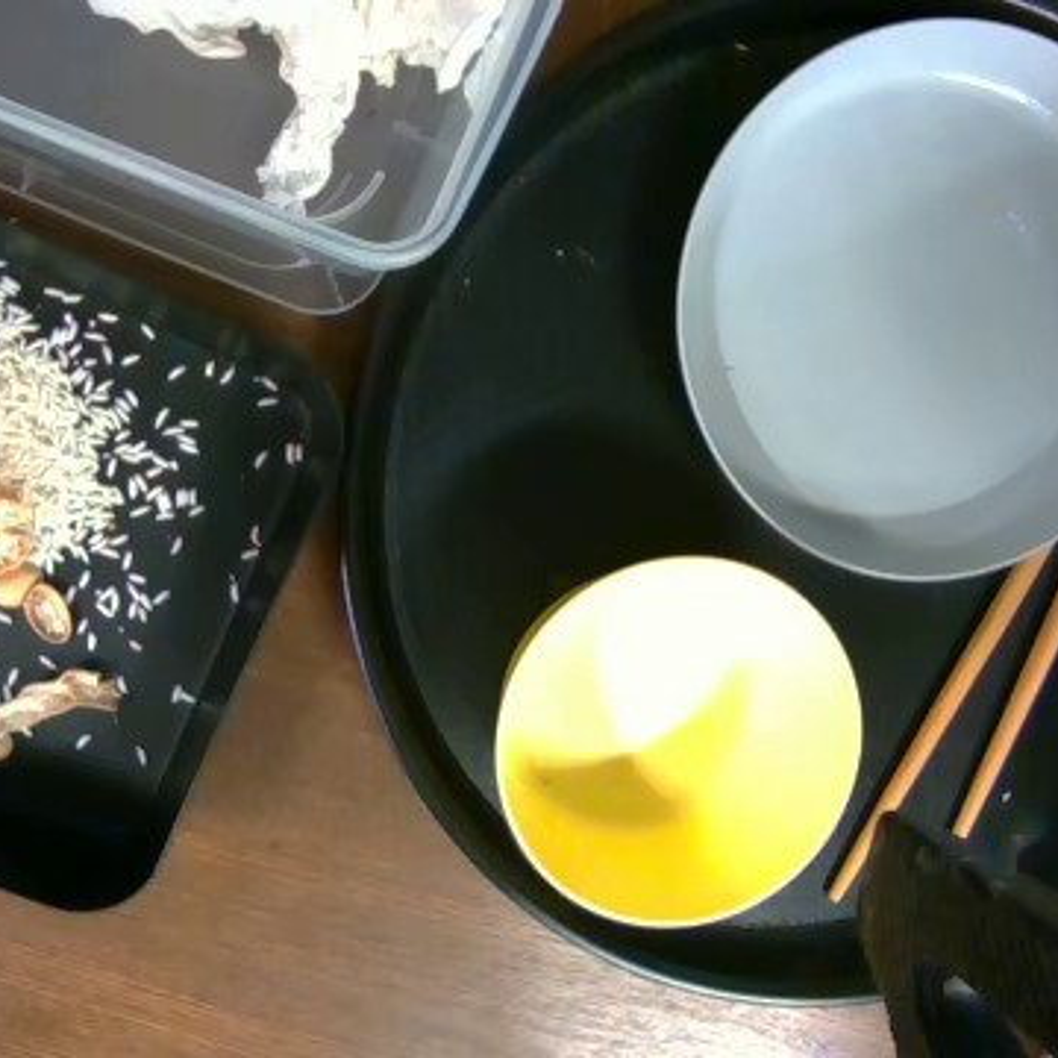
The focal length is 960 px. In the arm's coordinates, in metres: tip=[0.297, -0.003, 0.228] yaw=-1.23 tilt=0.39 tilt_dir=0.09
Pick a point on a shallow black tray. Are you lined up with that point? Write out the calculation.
Shallow black tray: at (48, 824)
Going straight down, the gripper lands at: (337, 576)
Error right in the image ≈ -0.097 m
Error up in the image ≈ -0.086 m
Image right, in the arm's axes = (cos(yaw), sin(yaw)) = (cos(-1.23), sin(-1.23)) = (0.334, -0.942)
Image up, in the arm's axes = (-sin(yaw), cos(yaw)) = (0.942, 0.334)
Move = error right · image right + error up · image up = -0.097 · (0.334, -0.942) + (-0.086) · (0.942, 0.334) = (-0.113, 0.063) m
Goal = tip + move = (0.297, -0.003) + (-0.113, 0.063) = (0.184, 0.060) m
Distance to move = √((-0.113)² + 0.063²) = 0.129 m
Lined up (within 0.02 m)? 0.129 ≥ 0.02, so no
